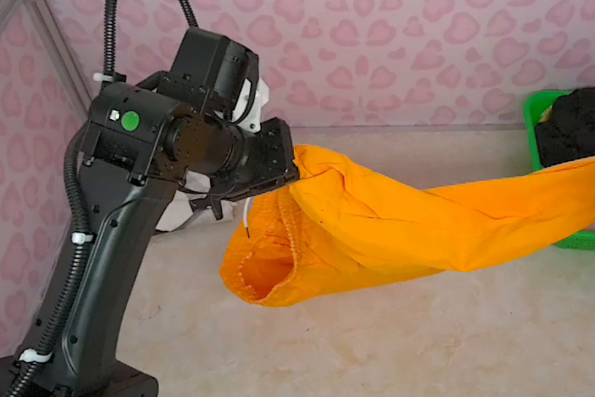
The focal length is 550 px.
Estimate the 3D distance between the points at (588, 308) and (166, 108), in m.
0.84
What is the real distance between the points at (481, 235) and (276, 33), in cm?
61.2
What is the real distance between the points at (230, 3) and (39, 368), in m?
0.78
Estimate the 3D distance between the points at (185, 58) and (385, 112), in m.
0.79
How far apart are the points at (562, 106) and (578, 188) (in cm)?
56.8
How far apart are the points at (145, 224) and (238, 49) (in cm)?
18.1
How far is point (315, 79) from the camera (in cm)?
116.4
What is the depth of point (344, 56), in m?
1.12
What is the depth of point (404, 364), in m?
0.90
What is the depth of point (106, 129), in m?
0.42
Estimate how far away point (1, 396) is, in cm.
42.1
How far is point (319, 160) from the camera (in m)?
0.69
